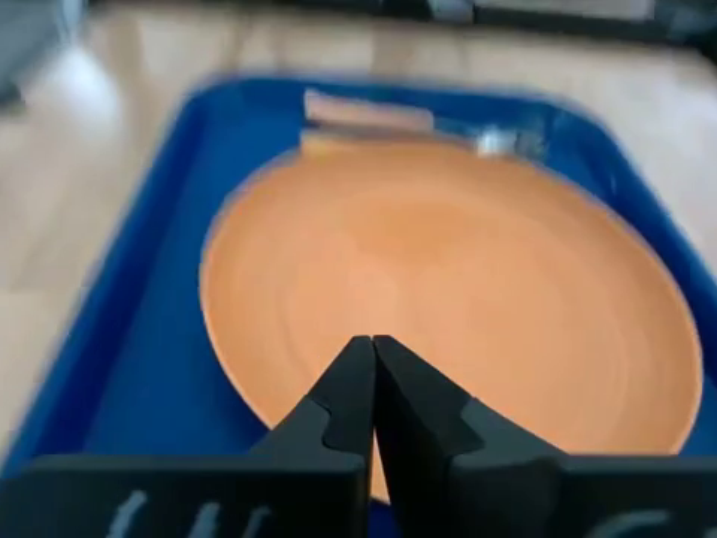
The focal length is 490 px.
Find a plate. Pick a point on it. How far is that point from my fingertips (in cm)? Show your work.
Where the fingertips would meet: pixel (369, 353), depth ≈ 10.9 cm
Plate: pixel (420, 241), depth ≈ 29.7 cm
Ahead = object depth - fingertip depth = 29.7 - 10.9 = 18.8 cm
Right of the fingertips ≈ 4.9 cm
Down from the fingertips ≈ -3.7 cm
Total distance = √(ahead² + right² + down²) = √(18.8² + 4.9² + (-3.7)²) = 19.8 cm
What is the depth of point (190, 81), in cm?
44.0
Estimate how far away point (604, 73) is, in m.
0.514
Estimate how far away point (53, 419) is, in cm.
19.8
